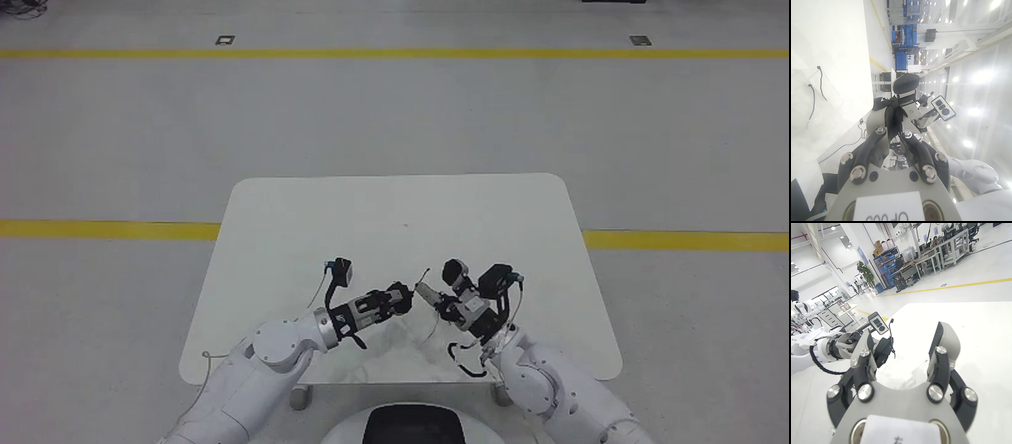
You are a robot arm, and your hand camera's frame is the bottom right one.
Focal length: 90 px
Query: depth of pixel <991, 332>
Result: Approx. 0.31 m
Query: Along the viewing direction, how far away is pixel <1001, 404>?
Result: Approx. 0.20 m
Query: Would you say pixel <831, 281> is behind pixel <985, 259>, depth-wise, from the camera's view? Answer yes or no.
Result: Yes
